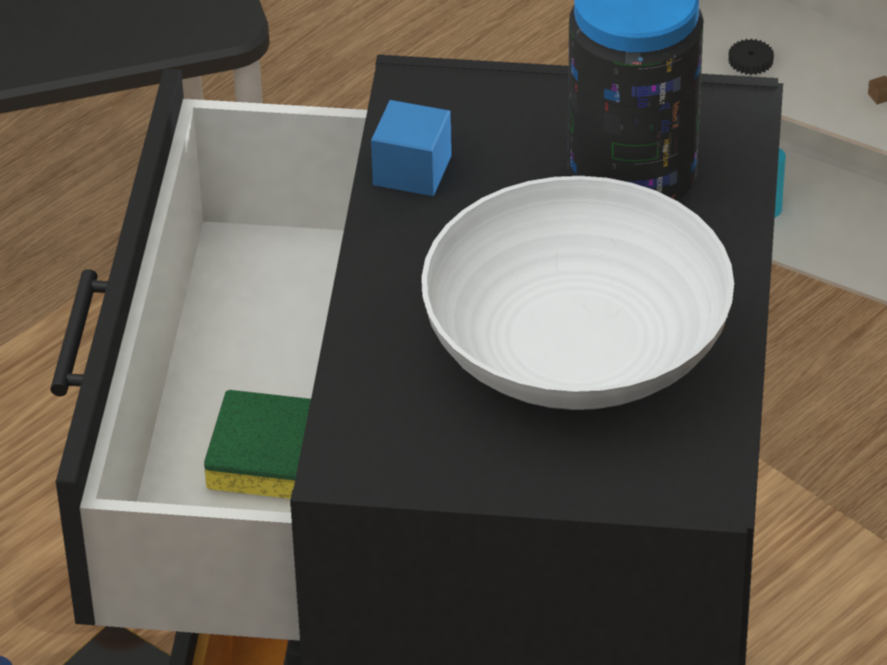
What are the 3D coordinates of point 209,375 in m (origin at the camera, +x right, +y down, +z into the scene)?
(-0.153, 0.028, 2.296)

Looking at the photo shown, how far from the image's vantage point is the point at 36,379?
2909 mm

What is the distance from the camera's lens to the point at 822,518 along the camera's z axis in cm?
278.3

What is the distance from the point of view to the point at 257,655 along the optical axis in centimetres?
267.6

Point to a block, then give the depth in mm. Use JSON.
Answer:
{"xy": [411, 147], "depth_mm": 2187}

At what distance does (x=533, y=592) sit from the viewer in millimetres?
2059

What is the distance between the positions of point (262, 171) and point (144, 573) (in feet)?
1.190

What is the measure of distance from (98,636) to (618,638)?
2.363ft

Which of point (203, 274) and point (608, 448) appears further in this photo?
point (203, 274)

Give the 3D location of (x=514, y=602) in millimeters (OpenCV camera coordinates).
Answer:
(42, 158, 2067)

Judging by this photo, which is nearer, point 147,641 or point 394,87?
point 394,87

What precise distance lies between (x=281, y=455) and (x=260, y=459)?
13 mm

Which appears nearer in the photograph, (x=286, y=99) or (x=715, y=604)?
(x=715, y=604)

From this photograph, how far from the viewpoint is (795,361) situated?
3.929m

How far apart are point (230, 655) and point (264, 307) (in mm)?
421

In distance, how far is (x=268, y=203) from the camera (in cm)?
238.4

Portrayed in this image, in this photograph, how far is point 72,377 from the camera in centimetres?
220.3

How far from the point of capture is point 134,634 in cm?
269.8
